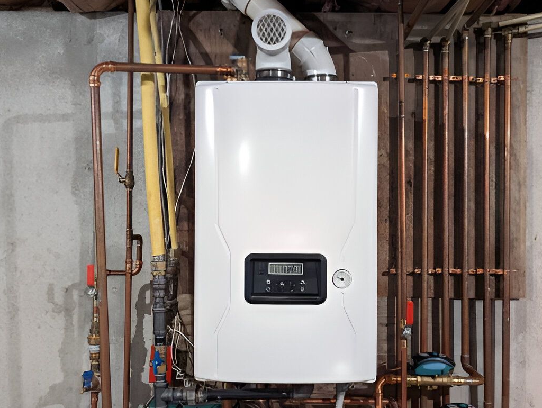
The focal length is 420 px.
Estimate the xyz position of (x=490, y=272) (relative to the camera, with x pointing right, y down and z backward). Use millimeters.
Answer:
(712, 221, -1337)

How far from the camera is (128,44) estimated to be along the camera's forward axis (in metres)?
1.36

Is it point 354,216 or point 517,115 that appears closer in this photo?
point 354,216

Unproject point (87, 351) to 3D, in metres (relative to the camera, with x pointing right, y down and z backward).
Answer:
(-0.62, 0.49, -1.44)

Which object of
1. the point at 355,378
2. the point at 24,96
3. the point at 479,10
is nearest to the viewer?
the point at 355,378

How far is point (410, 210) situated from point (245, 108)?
0.68m

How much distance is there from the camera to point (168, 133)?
1313mm

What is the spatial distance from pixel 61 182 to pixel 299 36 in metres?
0.91

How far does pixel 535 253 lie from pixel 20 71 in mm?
1822

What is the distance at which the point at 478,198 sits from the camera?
1.37m

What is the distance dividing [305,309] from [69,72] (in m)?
1.11

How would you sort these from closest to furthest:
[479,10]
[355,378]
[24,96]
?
[355,378]
[479,10]
[24,96]

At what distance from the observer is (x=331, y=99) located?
3.34 feet

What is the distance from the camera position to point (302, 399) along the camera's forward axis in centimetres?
124

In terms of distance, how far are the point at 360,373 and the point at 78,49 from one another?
133cm

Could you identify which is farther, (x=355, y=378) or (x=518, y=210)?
(x=518, y=210)

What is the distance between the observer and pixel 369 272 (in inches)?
40.8

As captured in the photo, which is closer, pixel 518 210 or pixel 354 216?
pixel 354 216

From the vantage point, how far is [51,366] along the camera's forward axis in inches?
56.8

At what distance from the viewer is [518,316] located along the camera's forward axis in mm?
1378

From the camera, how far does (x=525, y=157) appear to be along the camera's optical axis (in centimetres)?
135

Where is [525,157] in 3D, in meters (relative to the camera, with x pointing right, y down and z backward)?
(0.84, -0.15, -1.35)

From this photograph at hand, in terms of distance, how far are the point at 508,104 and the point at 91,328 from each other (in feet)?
4.76
